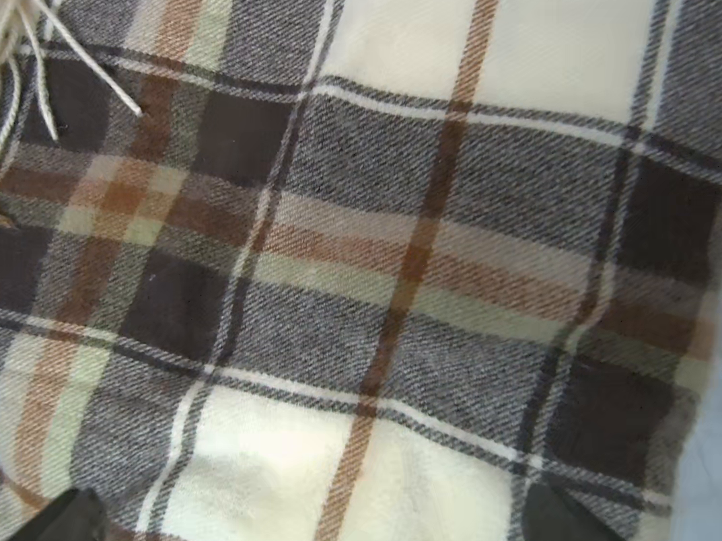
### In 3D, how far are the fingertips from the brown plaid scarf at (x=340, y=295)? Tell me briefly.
Around 4 inches, I'd say.

